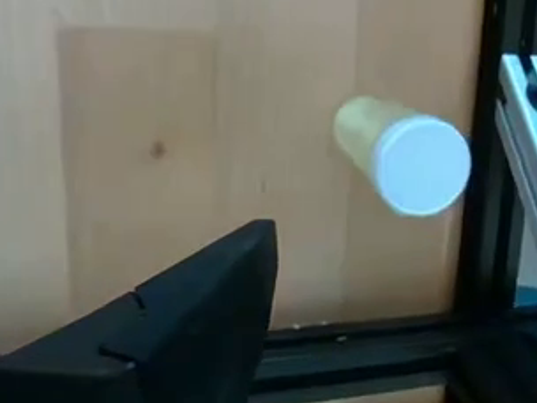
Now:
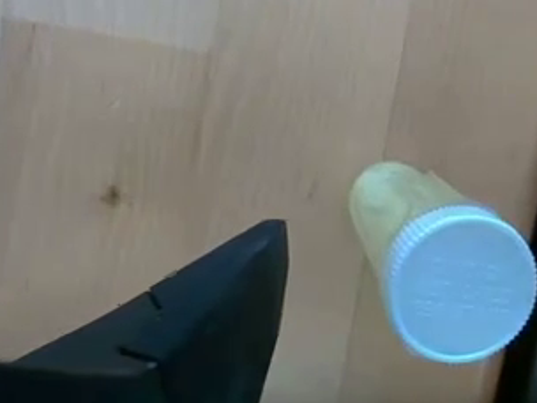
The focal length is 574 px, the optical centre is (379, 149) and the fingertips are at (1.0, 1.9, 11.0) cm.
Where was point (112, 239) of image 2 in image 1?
[163, 184]
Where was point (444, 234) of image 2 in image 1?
[405, 137]
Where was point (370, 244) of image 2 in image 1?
[355, 155]
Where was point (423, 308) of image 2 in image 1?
[400, 183]
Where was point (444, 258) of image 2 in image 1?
[408, 150]
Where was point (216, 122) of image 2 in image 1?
[227, 85]
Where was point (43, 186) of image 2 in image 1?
[106, 151]
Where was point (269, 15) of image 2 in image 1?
out of view
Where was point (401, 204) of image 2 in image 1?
[372, 125]
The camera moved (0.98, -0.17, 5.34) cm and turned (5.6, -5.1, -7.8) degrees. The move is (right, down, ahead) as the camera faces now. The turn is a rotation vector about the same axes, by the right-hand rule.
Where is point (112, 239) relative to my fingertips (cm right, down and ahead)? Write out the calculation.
Same point in image 1: (163, 184)
Lens distortion: small
With the camera's turn undone = (163, 184) rotated by (-5.6, 5.1, 7.8) degrees = (212, 213)
Disparity in x = 212 - 112 = 100 px
Pixels from centre = 212 - 379 = -167 px
Depth = (focal length * move right - pixels from centre * move ahead) / disparity = (574 * 0.98 - (-167) * 5.34) / 100 = (562.52 - (-891.78)) / 100 = 1454.3 / 100 = 14.5 cm
Right of the camera = (x - centre x) * depth / focal length = (112 - 379) * 14.5 / 574 = -6.7 cm
Down from the camera = (y - centre y) * depth / focal length = (239 - 149) * 14.5 / 574 = 2.3 cm
Offset = (right, down, depth) - fingertips = (-6.7, 2.3, 14.5) - (1.0, 1.9, 11.0) = (-7.7, 0.4, 3.5) cm
Is that point where the fingertips would close? no
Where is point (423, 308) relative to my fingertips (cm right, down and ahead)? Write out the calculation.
Same point in image 1: (400, 183)
Lens distortion: small
With the camera's turn undone = (400, 183) rotated by (-5.6, 5.1, 7.8) degrees = (443, 246)
Disparity in y = 246 - 308 = -62 px
Pixels from centre = 246 - 149 = 97 px
Depth = (focal length * move down - pixels from centre * move ahead) / disparity = (574 * (-0.17) - 97 * 5.34) / (-62) = (-97.58 - 517.98) / (-62) = -615.56 / (-62) = 9.9 cm
Right of the camera = (x - centre x) * depth / focal length = (423 - 379) * 9.9 / 574 = 0.8 cm
Down from the camera = (y - centre y) * depth / focal length = (308 - 149) * 9.9 / 574 = 2.7 cm
Offset = (right, down, depth) - fingertips = (0.8, 2.7, 9.9) - (1.0, 1.9, 11.0) = (-0.2, 0.8, -1.1) cm
Is that point where the fingertips would close? yes
